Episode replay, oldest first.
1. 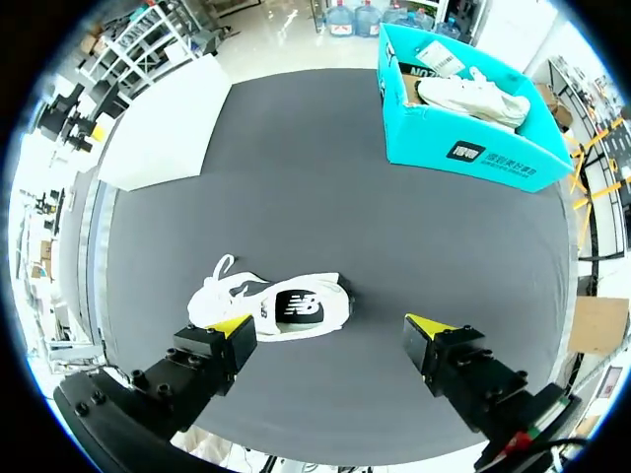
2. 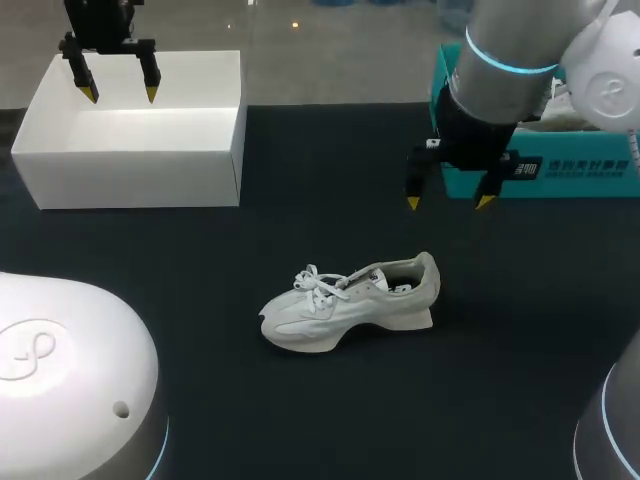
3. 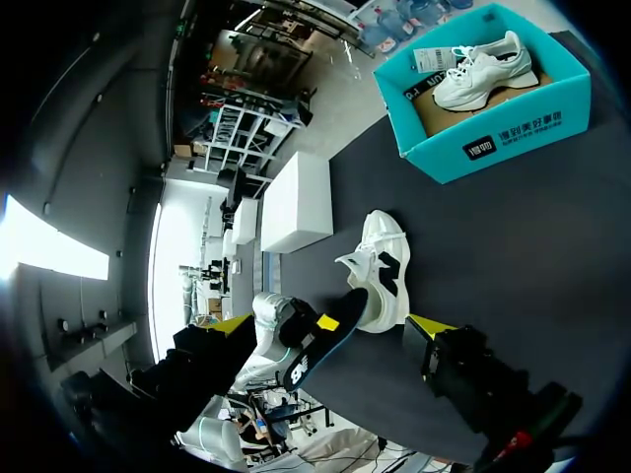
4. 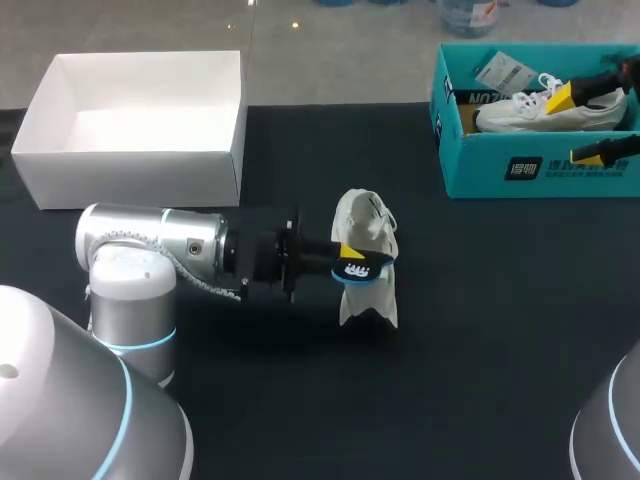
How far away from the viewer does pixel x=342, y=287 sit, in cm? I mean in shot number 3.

The camera is 64.2 centimetres from pixel x=342, y=287.

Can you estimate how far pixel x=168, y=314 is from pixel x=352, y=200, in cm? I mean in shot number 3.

Straight line: 464.4 centimetres.

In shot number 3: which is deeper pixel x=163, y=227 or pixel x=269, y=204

Pixel x=163, y=227, by depth.

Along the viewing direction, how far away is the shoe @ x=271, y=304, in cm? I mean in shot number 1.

The camera is 24.5 centimetres from the shoe @ x=271, y=304.

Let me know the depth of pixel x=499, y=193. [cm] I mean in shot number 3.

About 28.5 centimetres from the camera.

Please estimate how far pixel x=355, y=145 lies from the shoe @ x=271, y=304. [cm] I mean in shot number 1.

Roughly 31.0 centimetres in a straight line.

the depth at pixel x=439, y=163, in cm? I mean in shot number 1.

Somewhere near 31.5 centimetres.

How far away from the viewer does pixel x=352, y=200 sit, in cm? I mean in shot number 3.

Looks like 64.1 centimetres.

